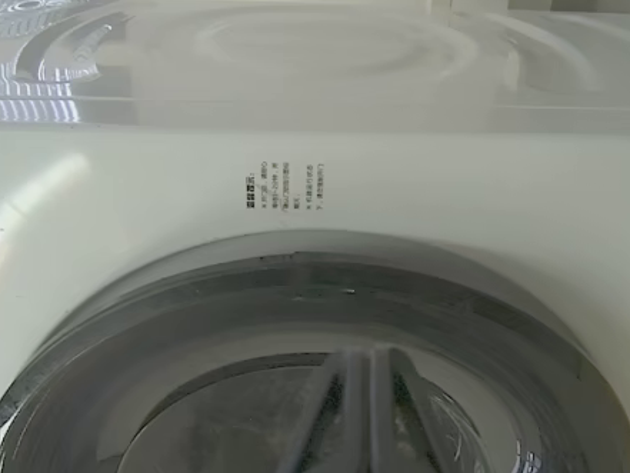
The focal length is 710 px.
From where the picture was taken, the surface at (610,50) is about 21.8 inches away.
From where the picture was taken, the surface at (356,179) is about 15.4 inches away.
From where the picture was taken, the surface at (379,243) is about 15.6 inches away.
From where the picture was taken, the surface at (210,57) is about 20.3 inches away.
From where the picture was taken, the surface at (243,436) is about 19.8 inches away.
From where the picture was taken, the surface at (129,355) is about 16.1 inches away.
